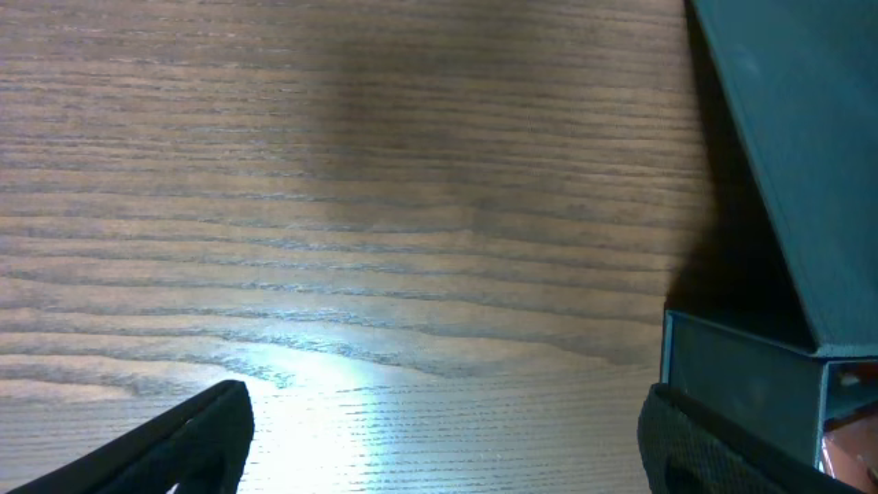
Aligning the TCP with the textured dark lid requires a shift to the right.
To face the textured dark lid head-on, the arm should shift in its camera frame up.
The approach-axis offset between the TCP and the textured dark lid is 15 centimetres.
